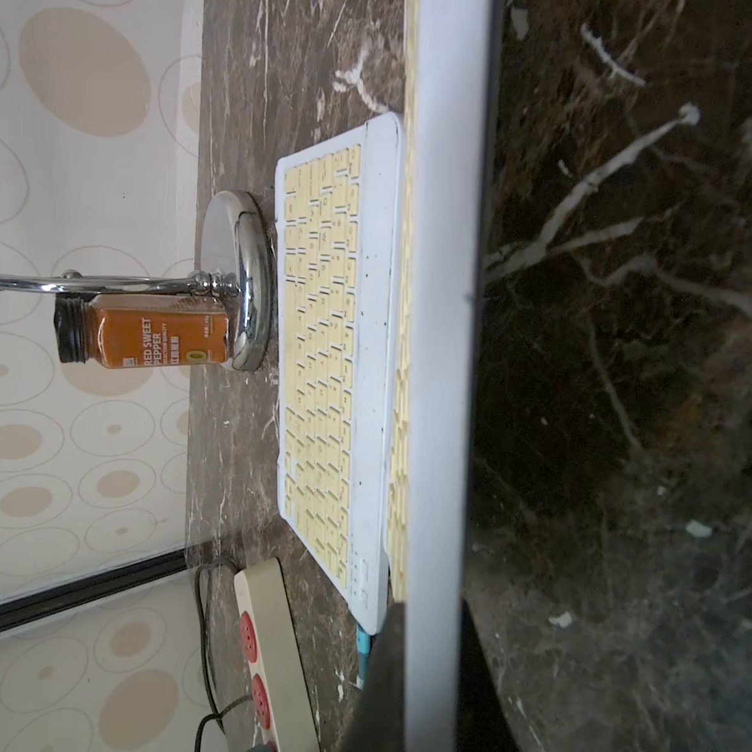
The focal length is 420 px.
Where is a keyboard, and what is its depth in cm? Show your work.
Position in the image: (339, 183)
Edge pixels: (332, 581), (340, 135)
Span in pixels = sqrt((340 - 332)^2 + (581 - 135)^2) = 446 px
Physical span: about 24.3 cm
Distance from the camera = focal length * physical span / span in pixels = 420 * 24.3 / 446 = 22.9 cm
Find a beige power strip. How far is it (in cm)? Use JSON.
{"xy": [268, 635], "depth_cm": 33.5}
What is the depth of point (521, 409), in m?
0.144
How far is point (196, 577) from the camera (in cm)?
69.3
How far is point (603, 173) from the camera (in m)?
0.115
